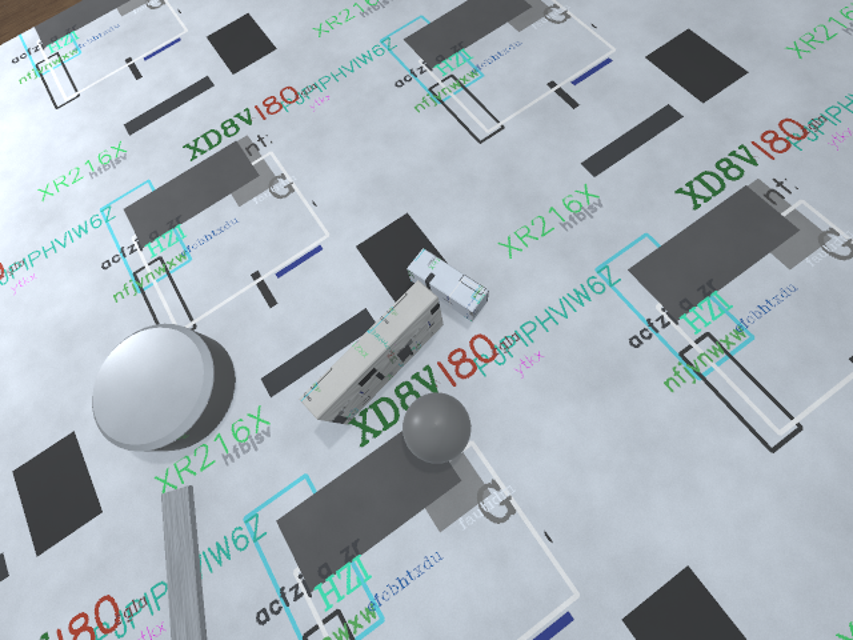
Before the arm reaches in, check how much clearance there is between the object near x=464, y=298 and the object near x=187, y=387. 5.7 in.
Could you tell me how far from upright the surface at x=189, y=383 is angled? 90 degrees.
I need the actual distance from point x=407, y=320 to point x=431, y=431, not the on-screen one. 2.6 in.
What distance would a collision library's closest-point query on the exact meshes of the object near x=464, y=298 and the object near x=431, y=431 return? 2.2 in.
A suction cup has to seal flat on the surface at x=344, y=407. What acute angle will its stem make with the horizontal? 0 degrees.
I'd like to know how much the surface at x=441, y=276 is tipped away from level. 0 degrees.
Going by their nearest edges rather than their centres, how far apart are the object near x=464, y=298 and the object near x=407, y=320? 0.5 in.
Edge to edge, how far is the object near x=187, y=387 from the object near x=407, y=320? 2.8 in.
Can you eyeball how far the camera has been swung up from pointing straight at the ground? 18 degrees.
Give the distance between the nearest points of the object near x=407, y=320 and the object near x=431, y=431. 1.0 in.
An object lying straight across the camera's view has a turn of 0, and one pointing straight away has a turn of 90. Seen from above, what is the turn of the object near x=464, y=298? 37 degrees.
